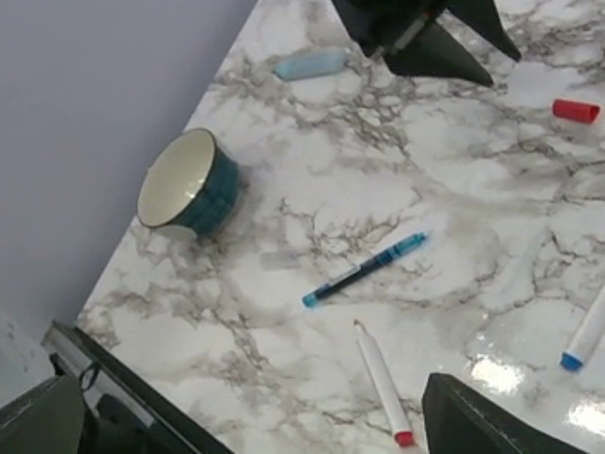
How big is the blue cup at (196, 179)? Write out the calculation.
Actual span ~ 9.5 cm
Opposite edges: (172, 228), (216, 140)
Span in the image = sqrt((216 - 172)**2 + (228 - 140)**2) = 98 px
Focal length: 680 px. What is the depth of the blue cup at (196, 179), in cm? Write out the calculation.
Depth = focal length * actual span / span in the image = 680 * 9.5 / 98 = 65.9 cm
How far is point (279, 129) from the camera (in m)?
0.70
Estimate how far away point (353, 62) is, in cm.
66.6
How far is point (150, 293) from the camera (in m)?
0.74
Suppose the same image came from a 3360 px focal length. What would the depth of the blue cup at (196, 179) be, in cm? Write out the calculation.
Depth = focal length * actual span / span in the image = 3360 * 9.5 / 98 = 325.7 cm
